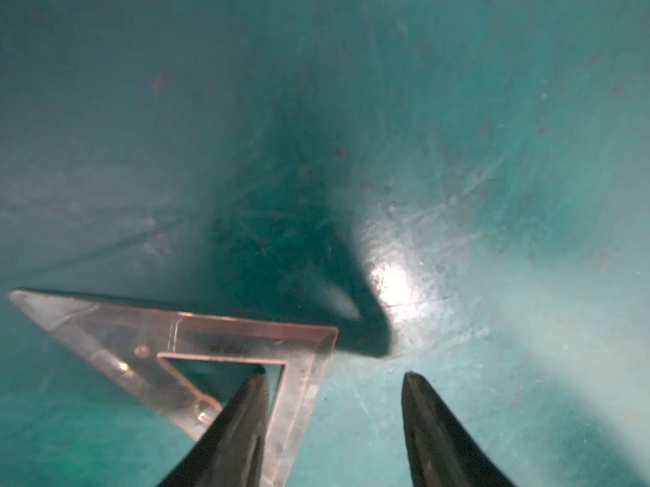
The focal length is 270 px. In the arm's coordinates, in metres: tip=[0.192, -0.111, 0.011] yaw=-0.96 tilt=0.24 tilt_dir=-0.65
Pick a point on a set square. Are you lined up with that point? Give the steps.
Set square: pixel (186, 332)
Spot straight below the gripper: (333, 376)
Offset right in the image ≈ -0.044 m
Offset up in the image ≈ 0.027 m
Image right, in the arm's axes = (cos(yaw), sin(yaw)) = (cos(-0.96), sin(-0.96)) = (0.574, -0.819)
Image up, in the arm's axes = (-sin(yaw), cos(yaw)) = (0.819, 0.574)
Move = offset right × image right + offset up × image up = -0.044 × (0.574, -0.819) + 0.027 × (0.819, 0.574) = (-0.003, 0.052) m
Target = tip + move = (0.192, -0.111) + (-0.003, 0.052) = (0.189, -0.059) m
Distance to move = √((-0.003)² + 0.052²) = 0.052 m
Lined up (within 0.02 m)? 0.052 ≥ 0.02, so no
